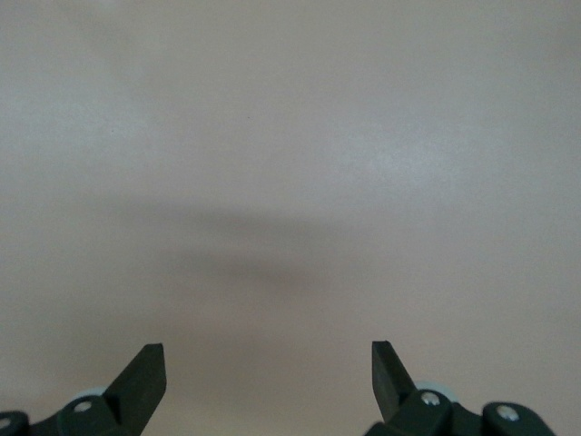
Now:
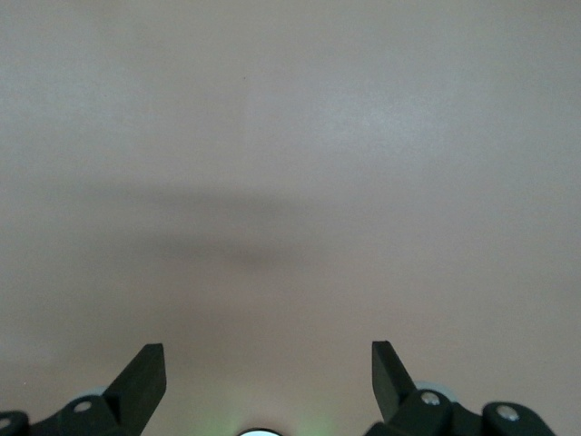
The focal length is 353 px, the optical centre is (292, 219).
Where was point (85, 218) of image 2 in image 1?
[84, 250]
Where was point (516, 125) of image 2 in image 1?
[535, 175]
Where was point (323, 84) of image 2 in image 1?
[329, 125]
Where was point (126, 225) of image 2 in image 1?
[123, 260]
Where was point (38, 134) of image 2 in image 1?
[47, 166]
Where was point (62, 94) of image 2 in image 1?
[72, 128]
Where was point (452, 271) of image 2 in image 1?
[464, 329]
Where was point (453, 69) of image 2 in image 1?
[466, 114]
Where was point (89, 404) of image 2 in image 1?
on the gripper
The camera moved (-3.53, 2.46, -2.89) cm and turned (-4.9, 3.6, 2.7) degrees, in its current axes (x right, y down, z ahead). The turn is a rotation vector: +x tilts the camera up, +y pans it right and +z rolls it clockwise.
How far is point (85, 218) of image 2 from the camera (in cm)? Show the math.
Same point in image 1: (84, 250)
Lens distortion: small
Corrected for the turn = (84, 250) rotated by (4.9, -3.6, -2.7) degrees = (55, 231)
Disparity in x = 55 - 85 = -30 px
Pixels from centre = 55 - 292 = -237 px
Depth = (focal length * move right - pixels from centre * move ahead) / disparity = (353 * (-3.53) - (-237) * (-2.89)) / (-30) = (-1246.09 - 684.93) / (-30) = -1931.02 / (-30) = 64.4 cm
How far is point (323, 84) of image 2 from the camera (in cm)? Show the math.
Same point in image 1: (329, 125)
Lens distortion: small
Corrected for the turn = (329, 125) rotated by (4.9, -3.6, -2.7) degrees = (302, 91)
Disparity in x = 302 - 323 = -21 px
Pixels from centre = 302 - 292 = 10 px
Depth = (focal length * move right - pixels from centre * move ahead) / disparity = (353 * (-3.53) - 10 * (-2.89)) / (-21) = (-1246.09 - (-28.9)) / (-21) = -1217.19 / (-21) = 58.0 cm
